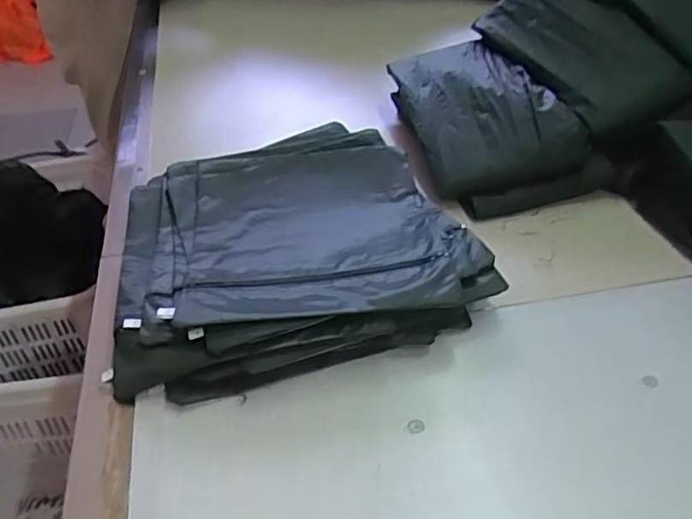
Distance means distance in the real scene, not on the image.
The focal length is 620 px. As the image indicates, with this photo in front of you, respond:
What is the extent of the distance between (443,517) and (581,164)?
469mm

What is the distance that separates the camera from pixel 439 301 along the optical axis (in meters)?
0.58

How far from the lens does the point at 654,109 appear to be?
0.83 m

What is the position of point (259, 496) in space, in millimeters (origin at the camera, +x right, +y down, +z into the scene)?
(-67, 184, 485)

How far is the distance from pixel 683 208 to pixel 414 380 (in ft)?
1.27

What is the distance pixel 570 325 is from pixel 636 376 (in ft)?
0.24

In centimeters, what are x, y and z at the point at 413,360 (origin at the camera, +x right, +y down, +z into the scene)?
(6.4, 9.6, 59.0)

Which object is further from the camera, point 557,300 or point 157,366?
point 557,300

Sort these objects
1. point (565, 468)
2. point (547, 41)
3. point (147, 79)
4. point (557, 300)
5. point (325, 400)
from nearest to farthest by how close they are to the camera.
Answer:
1. point (565, 468)
2. point (325, 400)
3. point (557, 300)
4. point (547, 41)
5. point (147, 79)

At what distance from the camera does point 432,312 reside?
581 mm

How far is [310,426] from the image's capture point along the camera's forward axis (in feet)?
1.75

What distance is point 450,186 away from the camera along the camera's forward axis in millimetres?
773

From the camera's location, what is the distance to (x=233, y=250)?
0.69 m

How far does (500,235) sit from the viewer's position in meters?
0.72

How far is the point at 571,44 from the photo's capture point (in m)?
0.92

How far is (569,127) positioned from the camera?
75.5 cm

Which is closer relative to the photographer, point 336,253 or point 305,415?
point 305,415

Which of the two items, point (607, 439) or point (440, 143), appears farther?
point (440, 143)

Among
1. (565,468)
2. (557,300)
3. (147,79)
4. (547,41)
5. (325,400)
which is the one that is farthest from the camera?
(147,79)

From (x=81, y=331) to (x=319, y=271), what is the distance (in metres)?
0.85

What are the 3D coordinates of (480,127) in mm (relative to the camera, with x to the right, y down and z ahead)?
(172, -170, 802)

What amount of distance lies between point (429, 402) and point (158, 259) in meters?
0.33

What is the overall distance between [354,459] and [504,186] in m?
0.40
